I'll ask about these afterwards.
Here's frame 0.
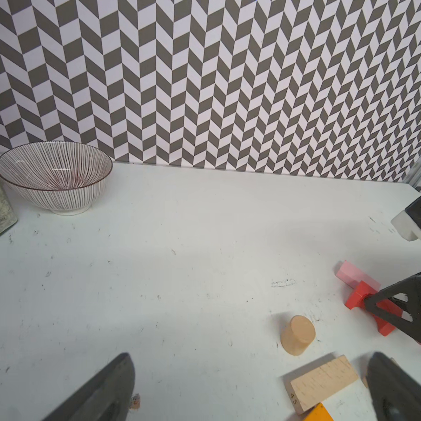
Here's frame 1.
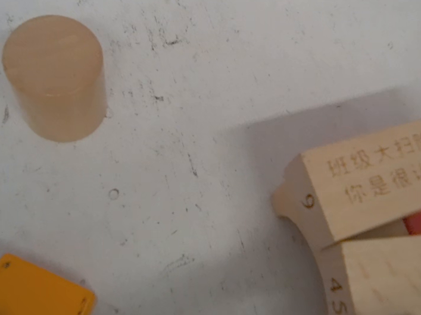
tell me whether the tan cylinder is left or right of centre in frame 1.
left
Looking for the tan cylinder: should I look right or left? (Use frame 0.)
right
